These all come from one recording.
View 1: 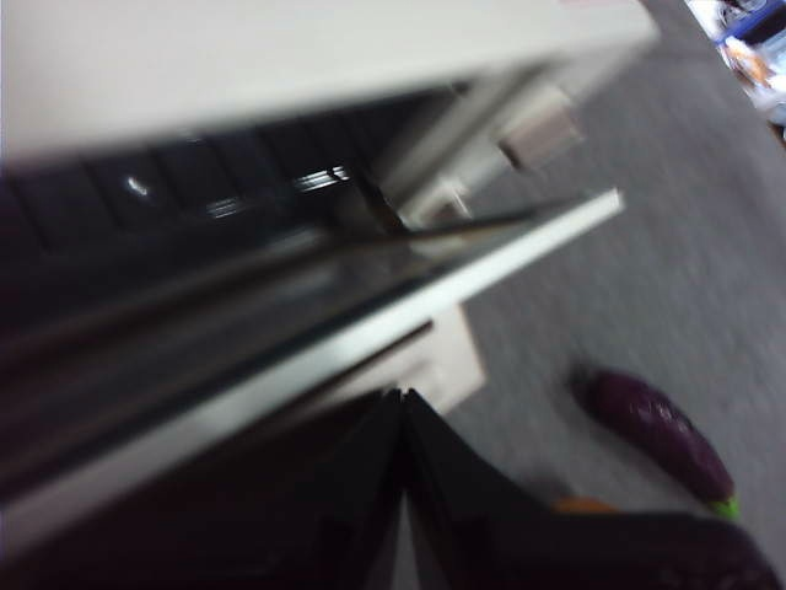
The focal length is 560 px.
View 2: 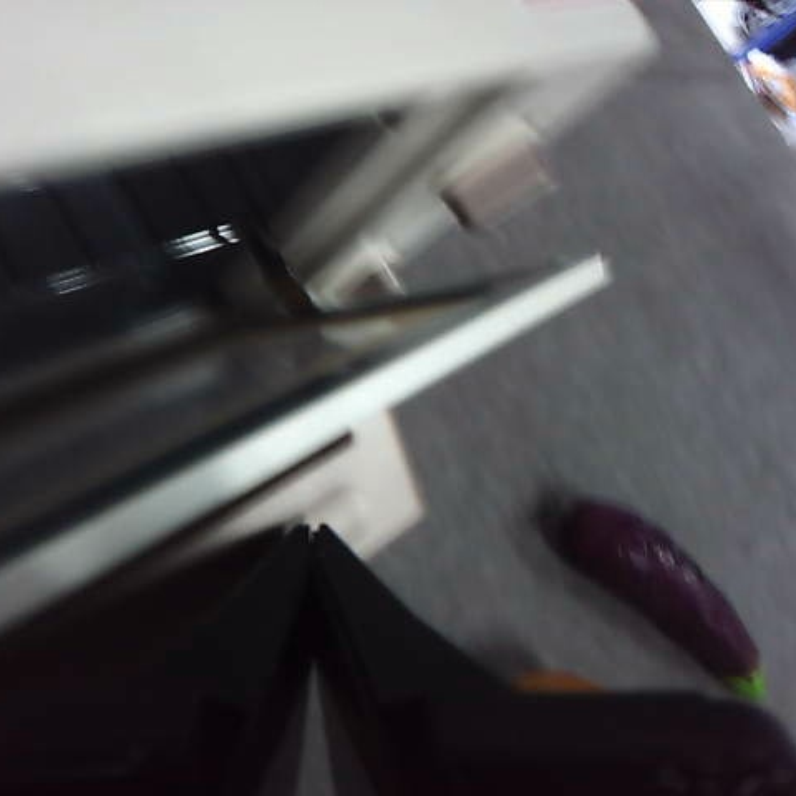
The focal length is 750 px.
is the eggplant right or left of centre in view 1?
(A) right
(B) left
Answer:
(A)
